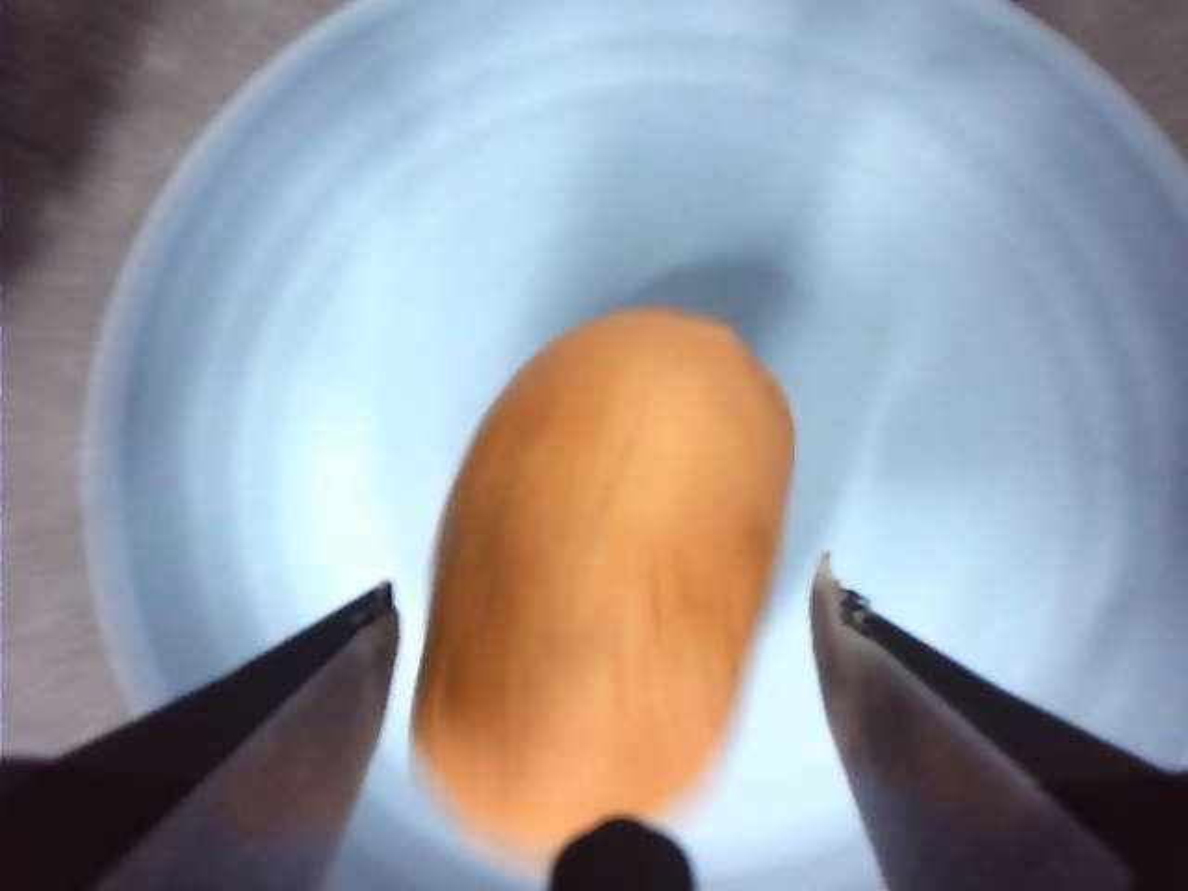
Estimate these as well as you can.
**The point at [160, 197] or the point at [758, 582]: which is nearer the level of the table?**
the point at [160, 197]

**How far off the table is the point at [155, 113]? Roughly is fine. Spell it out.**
zero centimetres

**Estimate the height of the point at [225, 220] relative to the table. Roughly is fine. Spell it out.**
two centimetres

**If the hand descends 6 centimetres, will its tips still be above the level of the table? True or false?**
false

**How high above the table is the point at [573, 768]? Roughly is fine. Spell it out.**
six centimetres

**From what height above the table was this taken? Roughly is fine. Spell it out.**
sixteen centimetres

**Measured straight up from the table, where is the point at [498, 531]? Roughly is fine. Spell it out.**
five centimetres

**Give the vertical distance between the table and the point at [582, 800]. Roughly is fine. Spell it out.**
six centimetres

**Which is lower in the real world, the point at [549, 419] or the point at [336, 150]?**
the point at [336, 150]

